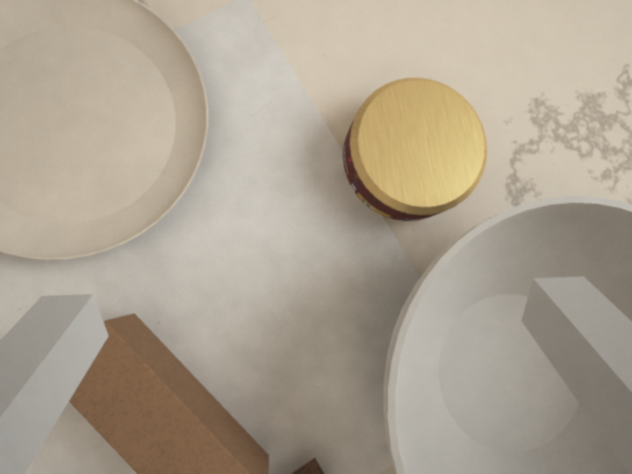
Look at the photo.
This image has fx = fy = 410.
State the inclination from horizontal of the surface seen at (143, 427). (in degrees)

0

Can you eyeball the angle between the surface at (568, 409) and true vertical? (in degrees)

90

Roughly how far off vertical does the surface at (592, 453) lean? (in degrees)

50

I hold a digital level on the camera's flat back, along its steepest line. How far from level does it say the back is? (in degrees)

8

